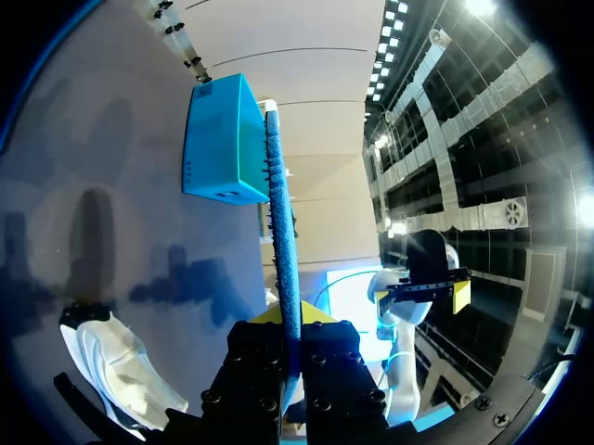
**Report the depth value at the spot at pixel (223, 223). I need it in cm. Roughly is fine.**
60 cm

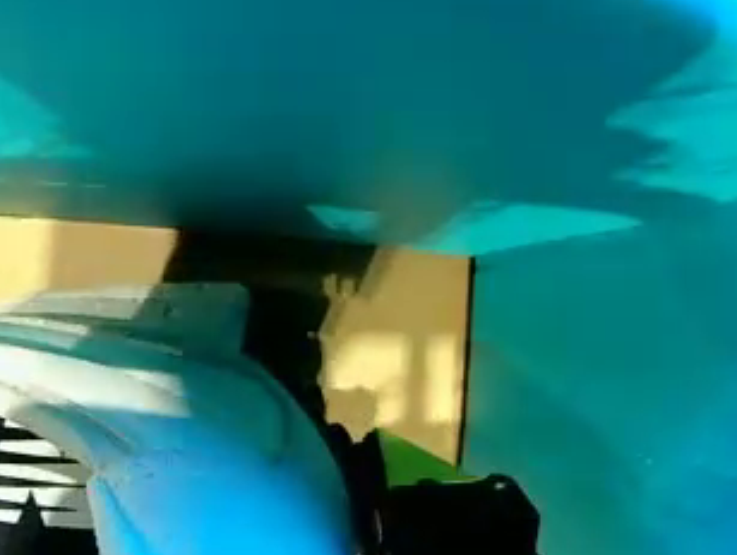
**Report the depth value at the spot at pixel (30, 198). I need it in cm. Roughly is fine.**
11 cm

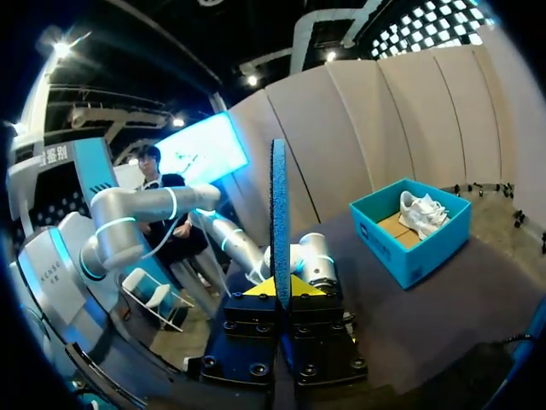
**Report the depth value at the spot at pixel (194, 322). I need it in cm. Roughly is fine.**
157 cm

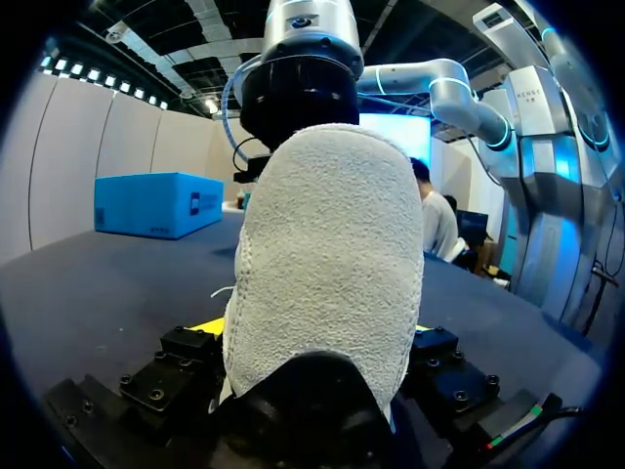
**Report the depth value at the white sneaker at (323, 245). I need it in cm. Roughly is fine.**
6 cm

